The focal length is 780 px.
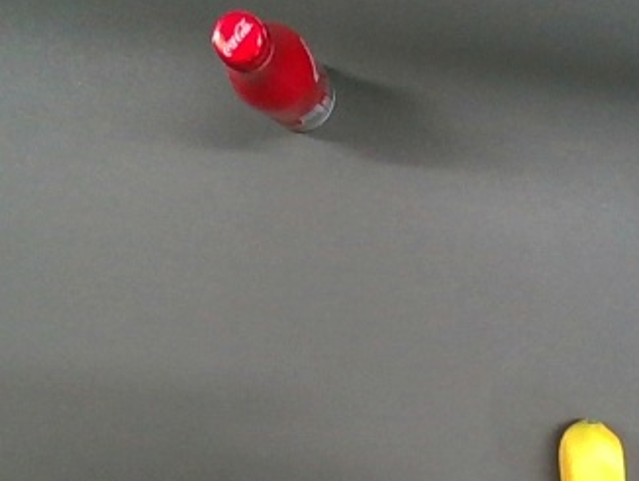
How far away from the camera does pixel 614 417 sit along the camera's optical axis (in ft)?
1.85

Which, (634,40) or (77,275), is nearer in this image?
(634,40)

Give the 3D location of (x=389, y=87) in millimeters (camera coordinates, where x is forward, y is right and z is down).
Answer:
(567, 51, -110)

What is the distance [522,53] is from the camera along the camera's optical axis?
1.828ft

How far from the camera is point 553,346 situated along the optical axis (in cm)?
56.4

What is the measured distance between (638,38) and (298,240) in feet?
0.93

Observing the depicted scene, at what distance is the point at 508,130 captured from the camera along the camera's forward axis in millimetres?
560

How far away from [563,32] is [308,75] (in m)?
0.21

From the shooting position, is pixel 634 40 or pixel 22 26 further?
pixel 22 26

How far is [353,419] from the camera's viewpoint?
585mm

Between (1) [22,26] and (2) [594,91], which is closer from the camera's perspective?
(2) [594,91]

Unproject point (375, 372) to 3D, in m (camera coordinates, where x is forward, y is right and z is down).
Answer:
(0.581, 0.042, 0.099)

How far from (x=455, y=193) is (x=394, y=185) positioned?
45 millimetres

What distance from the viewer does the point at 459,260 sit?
0.57 metres

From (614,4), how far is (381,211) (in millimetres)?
219

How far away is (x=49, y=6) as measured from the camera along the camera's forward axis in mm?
591

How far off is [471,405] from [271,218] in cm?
20.5

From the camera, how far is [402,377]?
1.898 ft

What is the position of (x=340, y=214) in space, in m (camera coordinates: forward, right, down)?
(0.576, 0.016, -0.018)

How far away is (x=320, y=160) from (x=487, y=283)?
0.499 feet

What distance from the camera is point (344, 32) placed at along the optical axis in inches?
22.41
